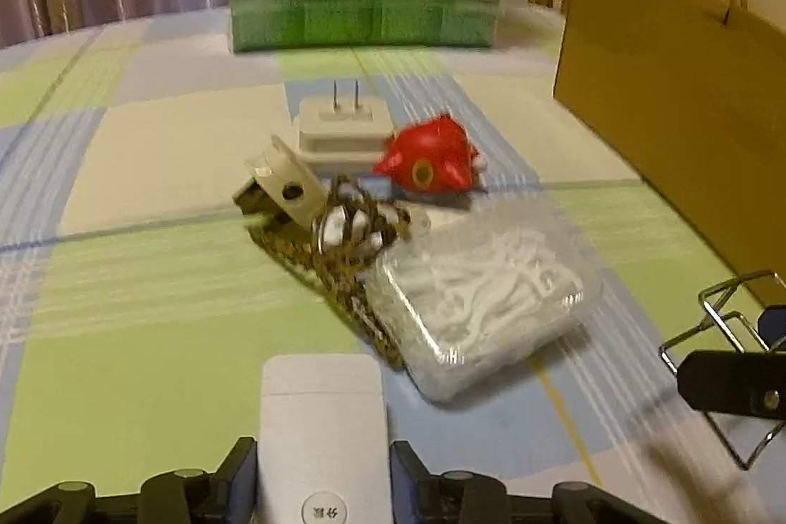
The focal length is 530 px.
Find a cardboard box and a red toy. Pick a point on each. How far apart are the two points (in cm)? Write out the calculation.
Cardboard box: at (723, 100), depth ≈ 22.4 cm
Red toy: at (431, 158), depth ≈ 25.9 cm
Offset across the image ≈ 18.3 cm
Depth offset = 25.9 - 22.4 = 3.5 cm
Total distance = √(offset across the image² + depth offset²) = √(18.3² + 3.5²) = 18.6 cm
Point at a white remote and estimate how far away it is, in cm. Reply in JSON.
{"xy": [324, 515], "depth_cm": 13.3}
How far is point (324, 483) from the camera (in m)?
0.138
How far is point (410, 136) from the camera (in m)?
0.266
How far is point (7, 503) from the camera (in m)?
0.163
